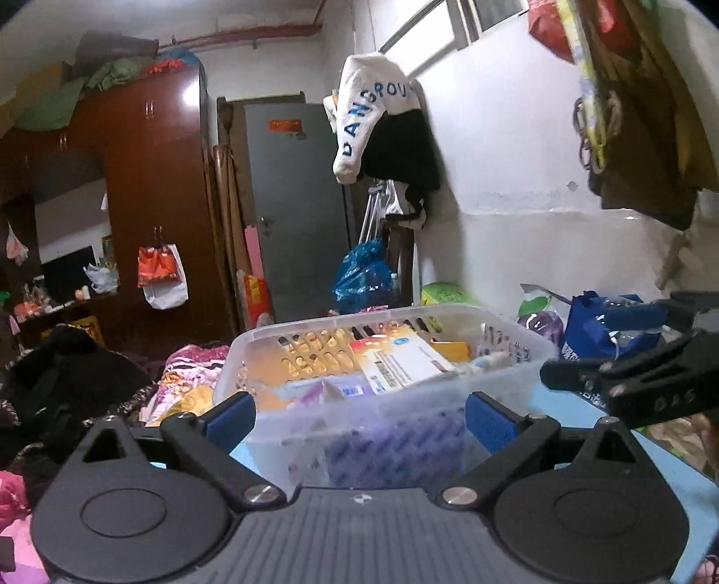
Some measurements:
i need the depth for the grey door located at (292, 202)
Use centimetres. Answer in JSON.
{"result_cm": 253.5}

which of the blue bag located at (598, 332) and the spot at pixel (500, 77) does the camera see from farther away
Answer in JSON.
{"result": "spot at pixel (500, 77)"}

The grey door located at (292, 202) to the blue bag located at (598, 332), how far? Use centimetres. Answer in JSON.
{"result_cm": 240.2}

What's the distance to the purple packet located at (396, 449) from the camera position? Use centimetres. Answer in JSON.
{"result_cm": 24.2}

Estimate the distance between the camera and the spot at pixel (330, 282). Use centimetres. Answer in JSON.
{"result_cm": 281.1}

